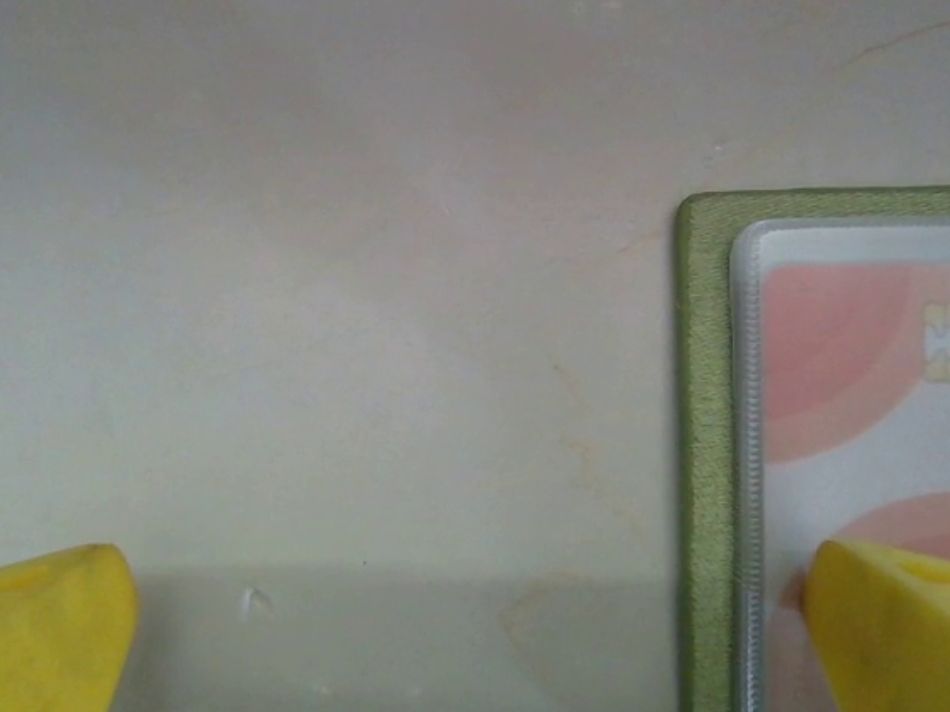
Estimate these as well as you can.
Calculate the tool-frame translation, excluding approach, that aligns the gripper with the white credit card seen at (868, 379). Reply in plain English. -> 6.0 cm to the right and 2.2 cm up, then it's aligned.
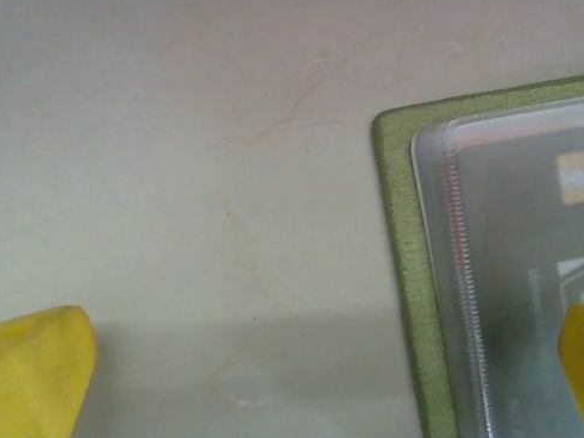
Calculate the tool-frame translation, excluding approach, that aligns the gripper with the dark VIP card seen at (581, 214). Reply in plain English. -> 5.5 cm to the right and 1.7 cm up, then it's aligned.
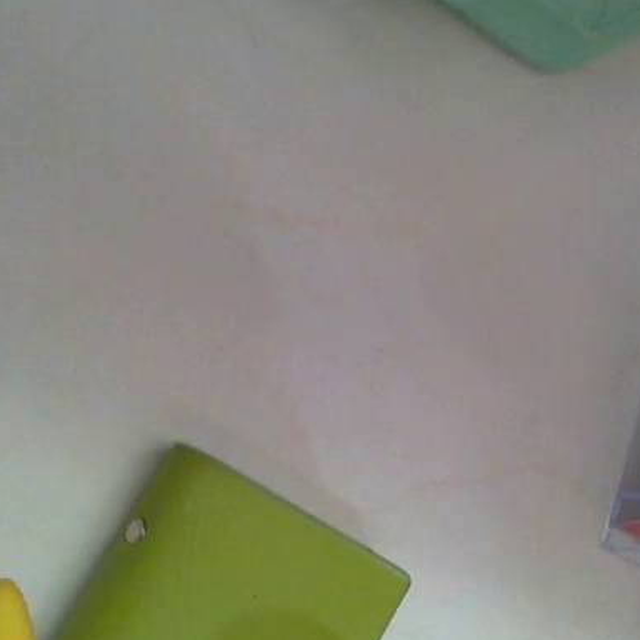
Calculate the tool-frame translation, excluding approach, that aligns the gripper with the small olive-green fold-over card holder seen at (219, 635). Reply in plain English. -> 3.1 cm to the left and 5.1 cm down, then it's aligned.
